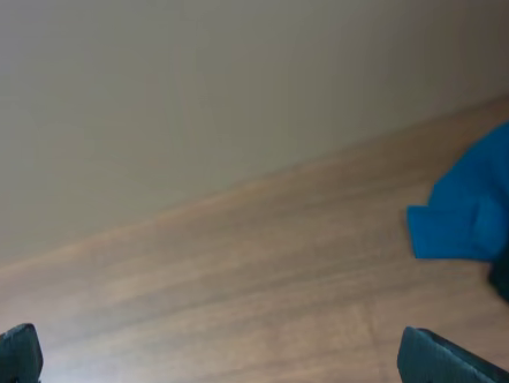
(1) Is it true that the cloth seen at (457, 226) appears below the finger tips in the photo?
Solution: no
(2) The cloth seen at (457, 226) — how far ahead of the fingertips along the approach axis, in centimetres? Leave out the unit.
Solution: 31.9
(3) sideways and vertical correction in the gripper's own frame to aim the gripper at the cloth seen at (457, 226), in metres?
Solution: 0.269 to the right / 0.132 down
